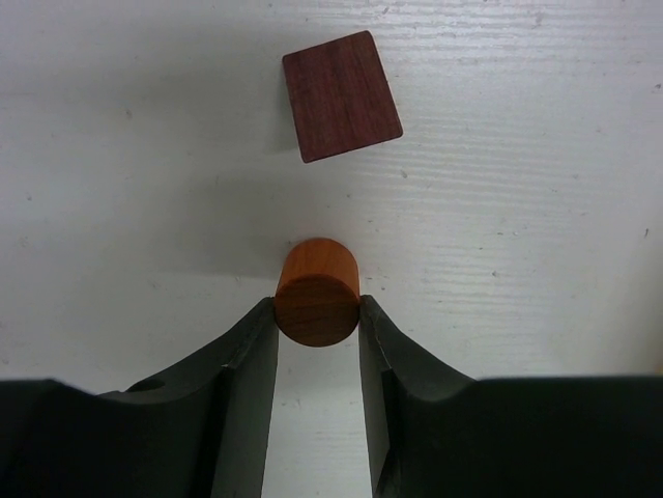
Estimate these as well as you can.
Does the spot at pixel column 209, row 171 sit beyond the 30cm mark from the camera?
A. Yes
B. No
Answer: B
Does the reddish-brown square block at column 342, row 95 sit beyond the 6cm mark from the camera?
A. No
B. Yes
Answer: B
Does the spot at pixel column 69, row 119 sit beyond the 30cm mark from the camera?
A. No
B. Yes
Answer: A
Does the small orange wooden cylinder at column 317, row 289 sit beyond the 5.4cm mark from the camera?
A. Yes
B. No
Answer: A
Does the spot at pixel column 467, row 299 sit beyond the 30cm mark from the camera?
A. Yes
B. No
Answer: B
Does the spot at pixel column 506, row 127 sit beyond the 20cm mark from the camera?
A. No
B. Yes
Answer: A
